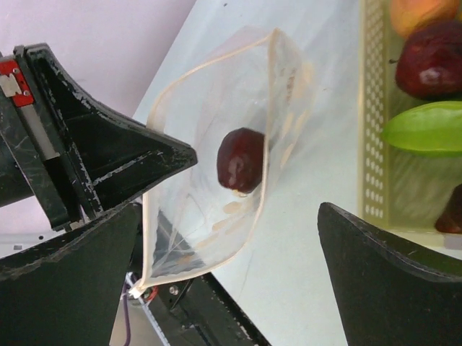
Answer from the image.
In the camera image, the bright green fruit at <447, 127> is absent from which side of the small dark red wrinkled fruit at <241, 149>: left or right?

left

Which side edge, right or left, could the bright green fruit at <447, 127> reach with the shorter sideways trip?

right

